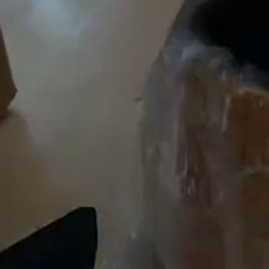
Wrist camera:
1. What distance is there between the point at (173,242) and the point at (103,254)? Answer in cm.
5.4
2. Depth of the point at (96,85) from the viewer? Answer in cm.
28.1
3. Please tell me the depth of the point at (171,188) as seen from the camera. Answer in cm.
13.9
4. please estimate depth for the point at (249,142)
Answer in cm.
11.5
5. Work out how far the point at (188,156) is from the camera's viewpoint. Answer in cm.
13.0
